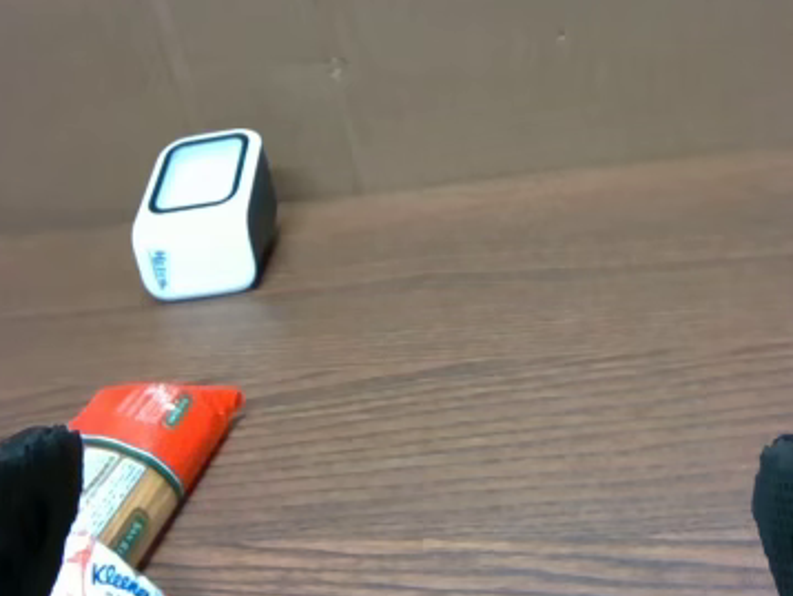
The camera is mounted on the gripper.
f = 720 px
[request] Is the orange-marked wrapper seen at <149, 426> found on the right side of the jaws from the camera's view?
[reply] No
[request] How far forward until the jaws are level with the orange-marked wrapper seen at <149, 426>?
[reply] Still 206 millimeters.
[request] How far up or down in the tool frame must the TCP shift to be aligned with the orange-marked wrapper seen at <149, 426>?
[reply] It's 177 millimeters down in the gripper's frame.
